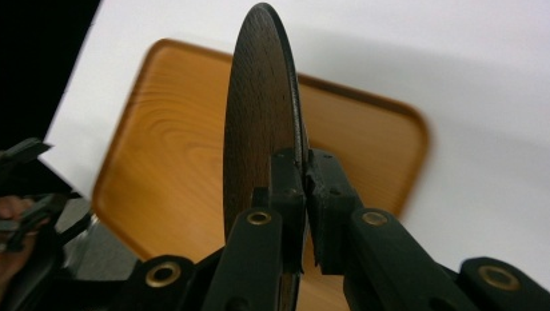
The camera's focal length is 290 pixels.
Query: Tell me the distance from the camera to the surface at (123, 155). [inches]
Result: 16.1 inches
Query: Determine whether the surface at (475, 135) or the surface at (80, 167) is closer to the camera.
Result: the surface at (475, 135)
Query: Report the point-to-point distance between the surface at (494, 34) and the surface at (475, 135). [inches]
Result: 3.3 inches
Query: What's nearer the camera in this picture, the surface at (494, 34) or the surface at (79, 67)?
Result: the surface at (494, 34)
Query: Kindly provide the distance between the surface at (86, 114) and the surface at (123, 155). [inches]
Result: 5.1 inches
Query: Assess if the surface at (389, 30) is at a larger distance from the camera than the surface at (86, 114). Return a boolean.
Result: false
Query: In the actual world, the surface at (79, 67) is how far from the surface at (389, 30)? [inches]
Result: 19.8 inches
